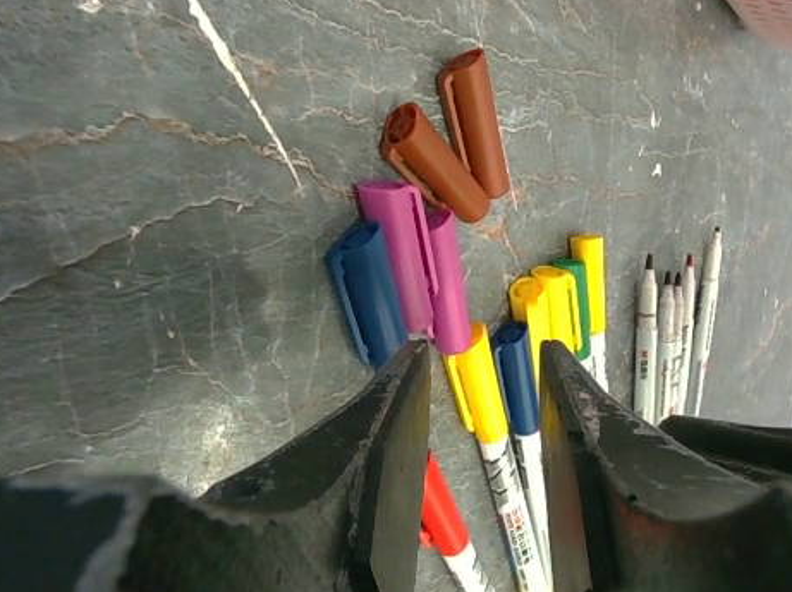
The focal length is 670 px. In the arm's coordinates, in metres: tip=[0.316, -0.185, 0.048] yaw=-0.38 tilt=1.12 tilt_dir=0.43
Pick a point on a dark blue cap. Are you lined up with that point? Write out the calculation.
Dark blue cap: pixel (358, 261)
Going straight down, the gripper lands at: (376, 333)
Error right in the picture ≈ -0.008 m
Error up in the picture ≈ 0.020 m
Picture right, in the arm's axes = (cos(yaw), sin(yaw)) = (cos(-0.38), sin(-0.38)) = (0.929, -0.371)
Picture up, in the arm's axes = (-sin(yaw), cos(yaw)) = (0.371, 0.929)
Move = error right × picture right + error up × picture up = -0.008 × (0.929, -0.371) + 0.020 × (0.371, 0.929) = (0.000, 0.022) m
Goal = tip + move = (0.316, -0.185) + (0.000, 0.022) = (0.316, -0.163) m
Length of the move = √(0.000² + 0.022²) = 0.022 m
Lined up (within 0.02 m)? 0.022 ≥ 0.02, so no
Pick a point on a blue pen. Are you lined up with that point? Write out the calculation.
Blue pen: pixel (511, 337)
Going straight down, the gripper lands at: (376, 333)
Error right in the picture ≈ 0.062 m
Error up in the picture ≈ -0.015 m
Picture right, in the arm's axes = (cos(yaw), sin(yaw)) = (cos(-0.38), sin(-0.38)) = (0.929, -0.371)
Picture up, in the arm's axes = (-sin(yaw), cos(yaw)) = (0.371, 0.929)
Move = error right × picture right + error up × picture up = 0.062 × (0.929, -0.371) + (-0.015) × (0.371, 0.929) = (0.052, -0.037) m
Goal = tip + move = (0.316, -0.185) + (0.052, -0.037) = (0.368, -0.222) m
Length of the move = √(0.052² + (-0.037)²) = 0.064 m
Lined up (within 0.02 m)? 0.064 ≥ 0.02, so no
